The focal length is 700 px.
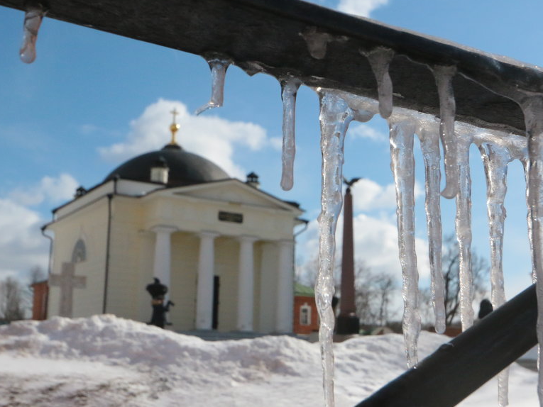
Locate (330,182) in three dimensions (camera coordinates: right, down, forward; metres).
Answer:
(0.15, -0.05, 1.82)

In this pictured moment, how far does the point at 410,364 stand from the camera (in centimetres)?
182

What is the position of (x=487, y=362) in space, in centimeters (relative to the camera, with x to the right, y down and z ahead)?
(36, 27, 115)

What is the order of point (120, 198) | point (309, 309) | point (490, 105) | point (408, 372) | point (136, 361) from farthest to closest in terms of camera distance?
point (309, 309) > point (120, 198) > point (136, 361) > point (490, 105) > point (408, 372)

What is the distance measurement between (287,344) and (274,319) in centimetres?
1869

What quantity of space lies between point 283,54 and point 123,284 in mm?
28594

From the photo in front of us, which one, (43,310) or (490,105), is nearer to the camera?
(490,105)

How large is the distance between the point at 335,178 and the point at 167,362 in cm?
913

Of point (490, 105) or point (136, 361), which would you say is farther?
point (136, 361)

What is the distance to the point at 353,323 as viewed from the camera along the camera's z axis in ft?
70.5

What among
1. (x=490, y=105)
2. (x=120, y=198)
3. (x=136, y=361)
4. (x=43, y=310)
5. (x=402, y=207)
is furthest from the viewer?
(x=43, y=310)

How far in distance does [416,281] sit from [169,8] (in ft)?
3.93

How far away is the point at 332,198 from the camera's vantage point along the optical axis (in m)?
1.85

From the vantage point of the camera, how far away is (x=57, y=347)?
10673 mm

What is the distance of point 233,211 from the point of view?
2936 centimetres

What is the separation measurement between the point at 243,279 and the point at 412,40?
92.0ft

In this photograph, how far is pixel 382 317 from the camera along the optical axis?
60.8m

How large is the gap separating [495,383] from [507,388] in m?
9.30

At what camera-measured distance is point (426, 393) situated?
1.08 metres

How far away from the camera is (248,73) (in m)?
1.30

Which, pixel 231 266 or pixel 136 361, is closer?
pixel 136 361

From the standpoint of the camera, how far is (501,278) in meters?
2.18

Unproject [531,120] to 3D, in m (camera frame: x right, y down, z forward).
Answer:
(0.51, -0.16, 1.35)
